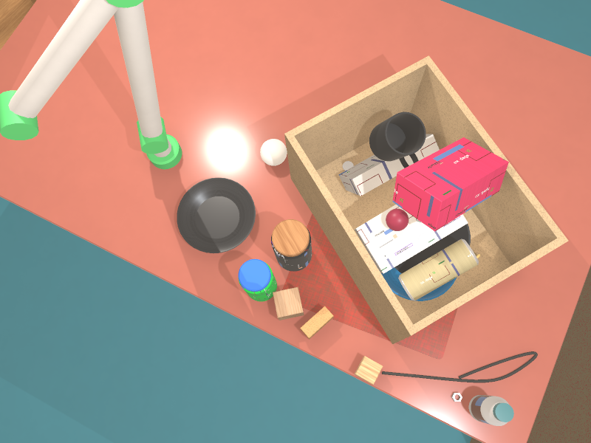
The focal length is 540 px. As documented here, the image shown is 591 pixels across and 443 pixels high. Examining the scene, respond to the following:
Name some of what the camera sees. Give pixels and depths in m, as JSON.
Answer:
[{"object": "block", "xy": [288, 303], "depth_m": 1.022}, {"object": "jar", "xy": [257, 280], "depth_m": 0.958}, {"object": "bottle", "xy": [490, 410], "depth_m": 0.900}]

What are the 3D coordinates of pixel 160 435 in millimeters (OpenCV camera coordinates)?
(-429, 683, 1706)

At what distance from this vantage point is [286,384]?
5.687ft

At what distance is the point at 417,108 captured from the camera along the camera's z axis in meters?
1.097

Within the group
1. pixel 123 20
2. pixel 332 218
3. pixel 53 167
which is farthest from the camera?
pixel 53 167

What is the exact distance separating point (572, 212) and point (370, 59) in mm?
543

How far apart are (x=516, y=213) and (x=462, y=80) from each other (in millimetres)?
393

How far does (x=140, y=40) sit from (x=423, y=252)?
2.008 feet

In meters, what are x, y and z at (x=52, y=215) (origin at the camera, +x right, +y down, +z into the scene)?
(-0.519, -0.012, 1.147)

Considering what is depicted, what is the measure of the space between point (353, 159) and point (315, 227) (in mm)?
170

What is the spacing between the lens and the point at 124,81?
1.232 meters

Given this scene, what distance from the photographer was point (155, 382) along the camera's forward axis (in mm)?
1752

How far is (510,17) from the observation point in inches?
81.89

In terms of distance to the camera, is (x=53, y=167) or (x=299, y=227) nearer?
(x=299, y=227)

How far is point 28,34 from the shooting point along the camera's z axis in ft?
4.200

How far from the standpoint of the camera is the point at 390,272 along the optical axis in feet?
3.507

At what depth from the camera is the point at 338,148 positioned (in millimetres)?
1104

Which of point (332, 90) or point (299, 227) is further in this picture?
point (332, 90)
